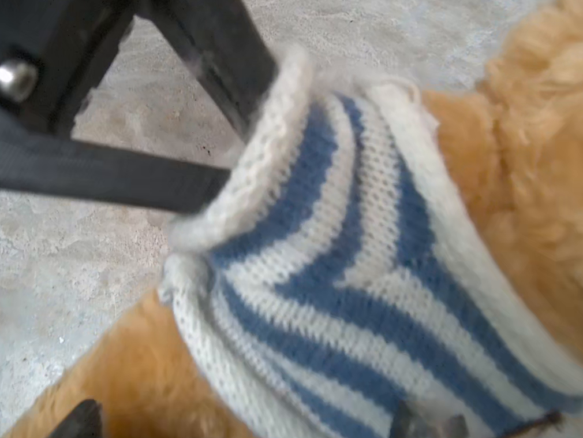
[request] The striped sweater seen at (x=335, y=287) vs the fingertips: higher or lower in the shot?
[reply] Higher
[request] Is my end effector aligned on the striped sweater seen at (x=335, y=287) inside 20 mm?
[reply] No
